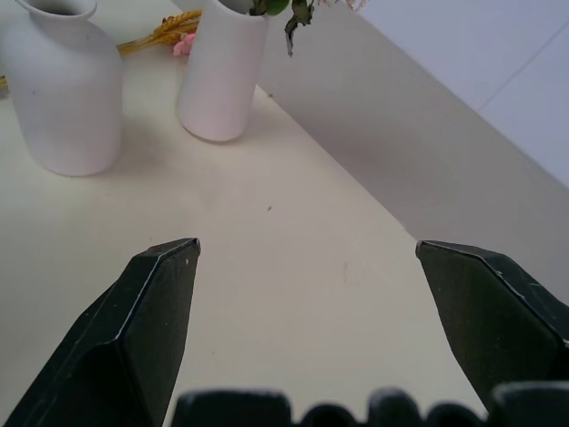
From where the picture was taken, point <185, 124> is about 38.7 cm away.
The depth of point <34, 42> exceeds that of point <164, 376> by 15.3 cm.
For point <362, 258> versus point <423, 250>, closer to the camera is point <423, 250>.
